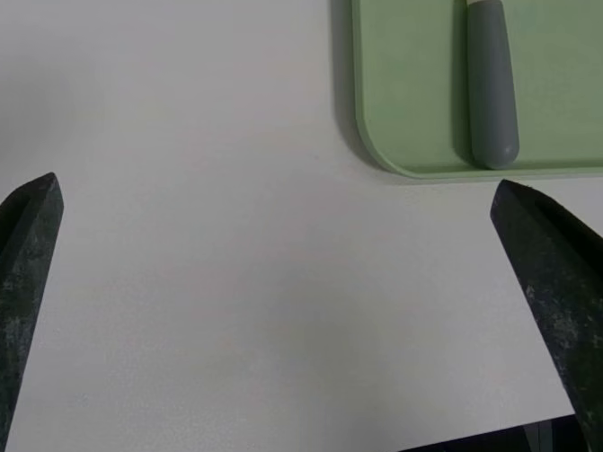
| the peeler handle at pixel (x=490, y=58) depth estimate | 289 mm. |
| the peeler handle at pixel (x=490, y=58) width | 21 mm. |
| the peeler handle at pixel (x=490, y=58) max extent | 85 mm. |
